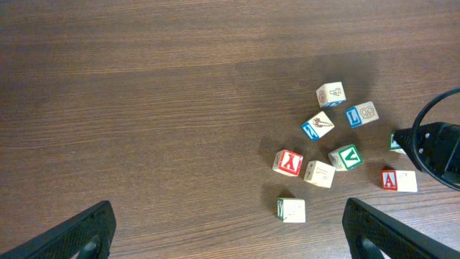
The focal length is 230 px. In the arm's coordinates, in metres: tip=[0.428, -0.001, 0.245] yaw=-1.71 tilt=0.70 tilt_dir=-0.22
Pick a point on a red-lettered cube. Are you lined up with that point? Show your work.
Red-lettered cube: at (288, 159)
Spot straight below the gripper: (217, 194)
Offset right in the image ≈ 0.098 m
Offset up in the image ≈ 0.049 m
Image right, in the arm's axes = (cos(yaw), sin(yaw)) = (cos(-1.71), sin(-1.71)) = (-0.139, -0.990)
Image up, in the arm's axes = (-sin(yaw), cos(yaw)) = (0.990, -0.139)
Move = offset right * image right + offset up * image up = 0.098 * (-0.139, -0.990) + 0.049 * (0.990, -0.139) = (0.035, -0.104) m
New position = tip + move = (0.428, -0.001) + (0.035, -0.104) = (0.463, -0.105) m
Length of the move = sqrt(0.035^2 + (-0.104)^2) = 0.110 m
Lined up (within 0.02 m)? 0.110 >= 0.02, so no
